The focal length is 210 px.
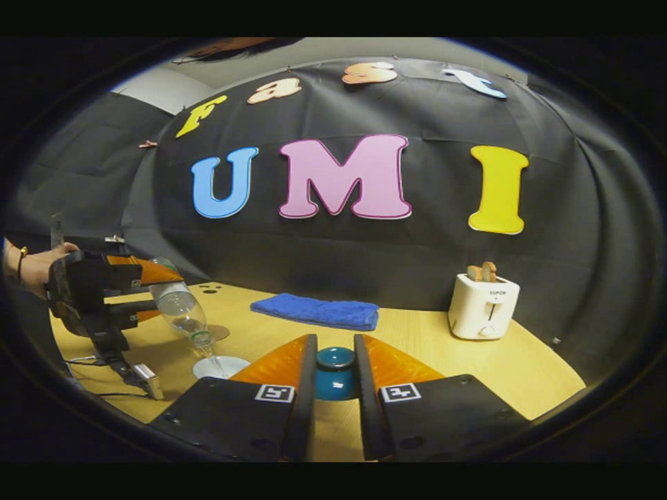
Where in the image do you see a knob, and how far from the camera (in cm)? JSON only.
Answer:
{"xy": [335, 369], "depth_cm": 10.5}

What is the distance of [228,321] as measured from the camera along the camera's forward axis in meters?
0.458

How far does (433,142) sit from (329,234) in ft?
1.453

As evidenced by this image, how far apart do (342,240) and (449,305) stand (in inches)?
15.34

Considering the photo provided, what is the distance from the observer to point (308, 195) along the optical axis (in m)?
0.599

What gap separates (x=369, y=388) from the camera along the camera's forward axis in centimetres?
7.1

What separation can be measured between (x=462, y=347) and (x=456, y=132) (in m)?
0.637

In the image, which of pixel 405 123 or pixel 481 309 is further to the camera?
pixel 405 123

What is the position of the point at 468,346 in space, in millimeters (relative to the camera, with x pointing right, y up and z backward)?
(285, -221, -319)

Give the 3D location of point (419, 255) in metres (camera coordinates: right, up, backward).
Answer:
(0.234, -0.015, -0.543)

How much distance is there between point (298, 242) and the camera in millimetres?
648

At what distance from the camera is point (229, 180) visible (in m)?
0.669

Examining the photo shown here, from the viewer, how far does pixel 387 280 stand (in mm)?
589

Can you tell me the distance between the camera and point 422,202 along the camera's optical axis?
50.6 cm

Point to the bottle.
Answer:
(180, 309)

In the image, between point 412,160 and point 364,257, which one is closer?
point 412,160

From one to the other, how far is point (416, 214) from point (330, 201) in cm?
24.1

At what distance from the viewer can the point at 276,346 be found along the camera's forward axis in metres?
0.356

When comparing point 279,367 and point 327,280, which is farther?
point 327,280
